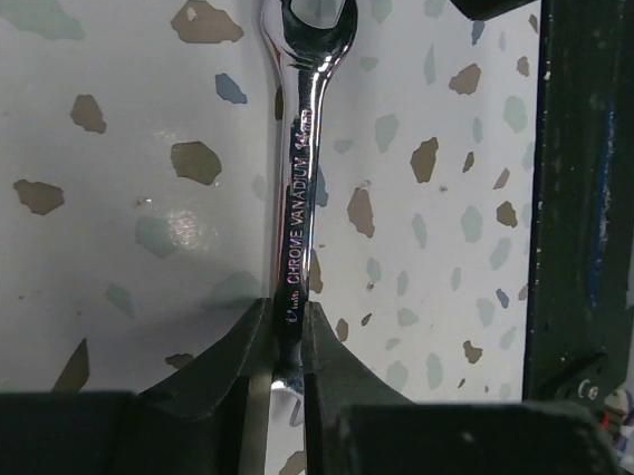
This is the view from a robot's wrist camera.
Looking at this photo, is pixel <255, 35> or pixel <441, 345> farther from where the picture was taken?
Pixel <441, 345>, I'd say.
distance from pixel <228, 271> to pixel <441, 345>? No need to be exact.
About 5 inches, straight-line.
Pixel <267, 291> vs pixel <257, 332>: is the first one nearer the camera? Yes or no?
No.
Nearer to camera: pixel <117, 181>, or pixel <228, 271>?
Closer: pixel <117, 181>
What is the depth value of pixel <412, 287>? No need to be exact.
About 8 inches from the camera.
How distant is pixel <412, 287> from pixel <255, 35>? No need to be exact.
Best guess: 5 inches.
